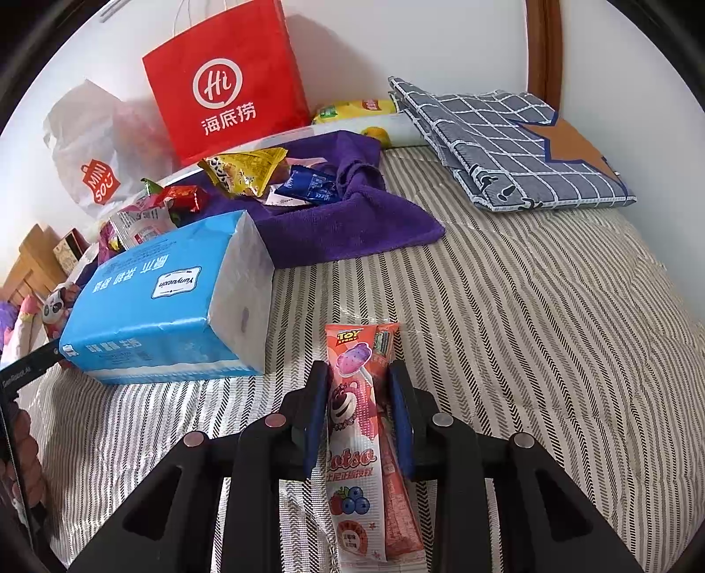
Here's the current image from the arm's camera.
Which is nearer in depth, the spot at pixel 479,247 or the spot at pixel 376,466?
Going with the spot at pixel 376,466.
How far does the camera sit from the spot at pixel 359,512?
7.1 centimetres.
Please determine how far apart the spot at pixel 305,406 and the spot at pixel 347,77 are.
Just about 50.6 centimetres.
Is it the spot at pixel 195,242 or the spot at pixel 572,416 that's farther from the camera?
The spot at pixel 195,242.
